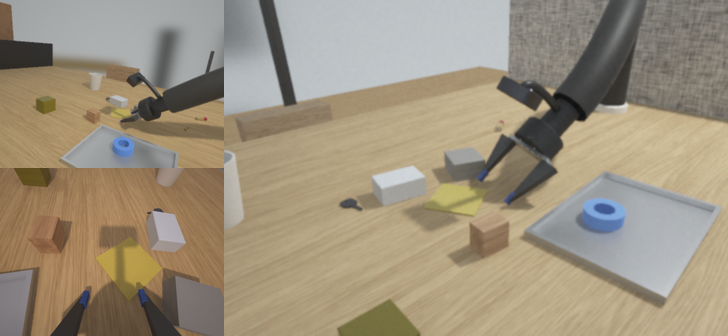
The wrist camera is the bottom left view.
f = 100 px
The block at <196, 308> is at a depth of 0.129 m.
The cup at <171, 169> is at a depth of 0.305 m.
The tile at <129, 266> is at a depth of 0.181 m.
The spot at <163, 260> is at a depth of 0.200 m.
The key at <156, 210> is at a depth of 0.272 m.
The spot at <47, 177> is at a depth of 0.266 m.
